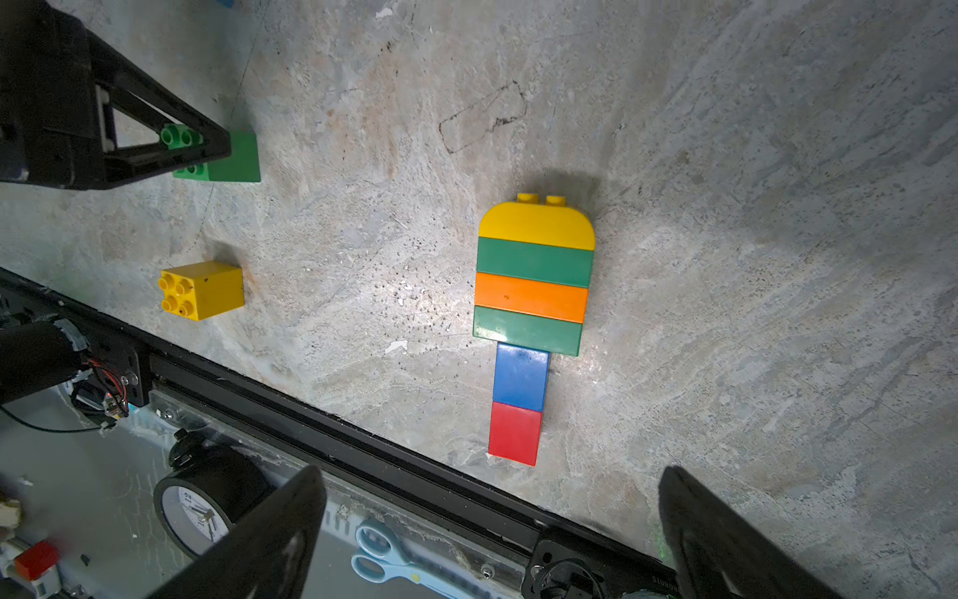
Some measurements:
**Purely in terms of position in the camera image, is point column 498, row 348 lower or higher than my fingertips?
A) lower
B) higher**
B

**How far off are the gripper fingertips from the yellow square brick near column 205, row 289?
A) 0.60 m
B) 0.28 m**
B

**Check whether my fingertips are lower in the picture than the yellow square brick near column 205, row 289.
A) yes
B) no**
A

